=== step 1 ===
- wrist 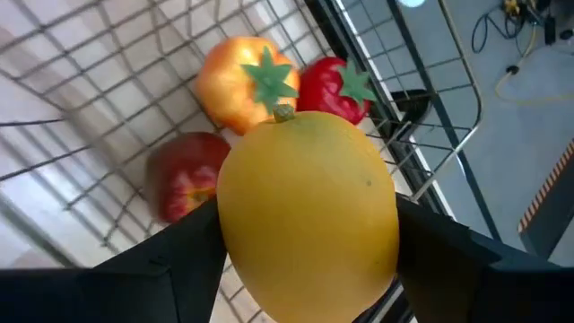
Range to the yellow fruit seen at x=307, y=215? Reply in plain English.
The photo places the yellow fruit seen at x=307, y=215 at a depth of 75 millimetres.
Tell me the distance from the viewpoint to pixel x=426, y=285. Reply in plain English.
Pixel x=426, y=285 appears at a camera distance of 80 millimetres.
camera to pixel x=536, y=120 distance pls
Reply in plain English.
The depth of pixel x=536, y=120 is 2177 millimetres.
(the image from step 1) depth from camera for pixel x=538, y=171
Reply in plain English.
Measured from the camera, pixel x=538, y=171 is 2221 millimetres away.
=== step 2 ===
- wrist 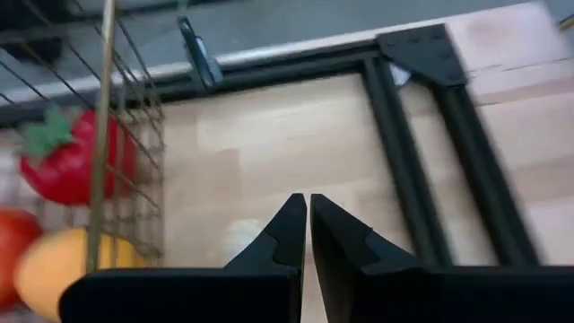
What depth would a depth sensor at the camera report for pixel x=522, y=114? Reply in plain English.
The distance between the lens and pixel x=522, y=114 is 235 millimetres.
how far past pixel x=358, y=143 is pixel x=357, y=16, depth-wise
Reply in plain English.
The front-to-back separation from pixel x=358, y=143 back to pixel x=357, y=16 is 40 millimetres.
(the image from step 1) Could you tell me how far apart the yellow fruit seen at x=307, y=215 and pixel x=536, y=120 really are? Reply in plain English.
Straight-line distance, the yellow fruit seen at x=307, y=215 to pixel x=536, y=120: 2824 millimetres.
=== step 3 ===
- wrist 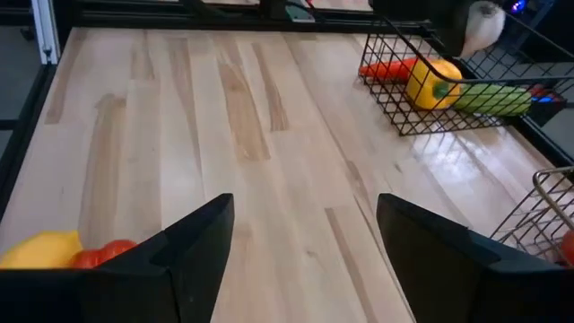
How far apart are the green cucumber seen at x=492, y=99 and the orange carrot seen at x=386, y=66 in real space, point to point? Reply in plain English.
The segment joining the green cucumber seen at x=492, y=99 and the orange carrot seen at x=386, y=66 has a length of 179 millimetres.
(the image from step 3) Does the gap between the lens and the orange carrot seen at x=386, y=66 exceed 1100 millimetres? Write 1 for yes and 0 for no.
0
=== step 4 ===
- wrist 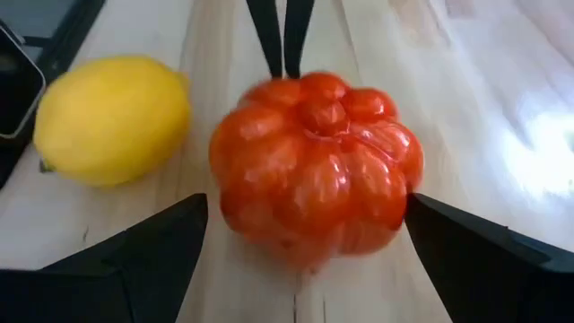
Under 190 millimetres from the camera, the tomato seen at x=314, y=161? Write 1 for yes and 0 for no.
1
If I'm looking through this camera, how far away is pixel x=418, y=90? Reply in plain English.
Relative to the camera, pixel x=418, y=90 sits at a depth of 203 millimetres.
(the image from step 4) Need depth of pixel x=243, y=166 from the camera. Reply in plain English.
Measured from the camera, pixel x=243, y=166 is 93 millimetres away.
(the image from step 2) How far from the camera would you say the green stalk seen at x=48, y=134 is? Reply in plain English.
The green stalk seen at x=48, y=134 appears at a camera distance of 192 millimetres.
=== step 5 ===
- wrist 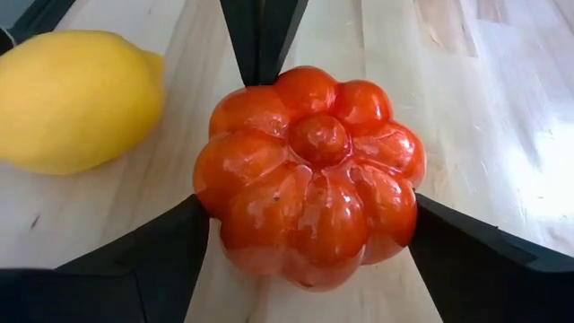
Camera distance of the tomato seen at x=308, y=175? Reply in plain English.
In this image, the depth of the tomato seen at x=308, y=175 is roughly 82 millimetres.
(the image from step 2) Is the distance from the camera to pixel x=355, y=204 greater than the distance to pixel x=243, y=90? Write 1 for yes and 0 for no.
0
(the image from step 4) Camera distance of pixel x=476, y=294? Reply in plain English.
Pixel x=476, y=294 appears at a camera distance of 75 millimetres.
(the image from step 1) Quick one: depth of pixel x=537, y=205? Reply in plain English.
Relative to the camera, pixel x=537, y=205 sits at a depth of 2242 millimetres.
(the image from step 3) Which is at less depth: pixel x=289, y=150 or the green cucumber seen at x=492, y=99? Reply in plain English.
Checking pixel x=289, y=150 against the green cucumber seen at x=492, y=99, the one with less depth is pixel x=289, y=150.
